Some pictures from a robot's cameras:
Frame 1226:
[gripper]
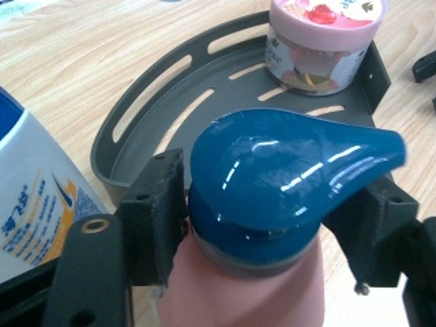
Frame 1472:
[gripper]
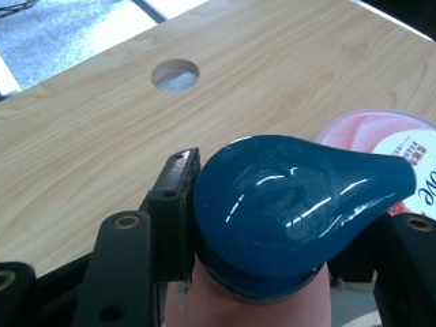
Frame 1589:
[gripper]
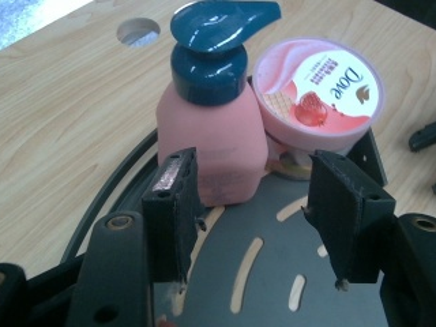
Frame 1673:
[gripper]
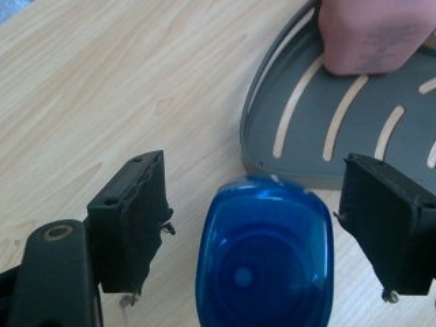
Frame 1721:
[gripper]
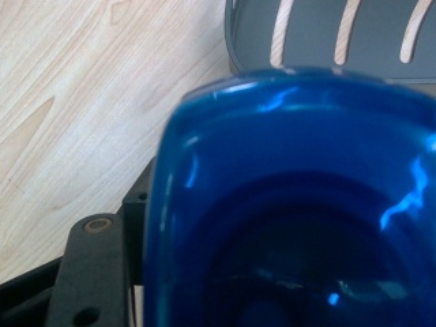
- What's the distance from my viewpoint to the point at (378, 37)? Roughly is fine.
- ~18 cm
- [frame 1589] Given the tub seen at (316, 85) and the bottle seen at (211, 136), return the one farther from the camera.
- the tub
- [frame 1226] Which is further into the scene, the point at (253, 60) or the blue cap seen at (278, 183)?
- the point at (253, 60)
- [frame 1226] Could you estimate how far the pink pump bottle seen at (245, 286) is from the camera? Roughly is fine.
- ~9 cm
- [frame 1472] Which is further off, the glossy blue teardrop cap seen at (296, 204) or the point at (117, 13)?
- the point at (117, 13)
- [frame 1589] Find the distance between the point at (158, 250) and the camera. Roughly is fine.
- ~8 cm
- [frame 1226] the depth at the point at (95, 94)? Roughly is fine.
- ~29 cm
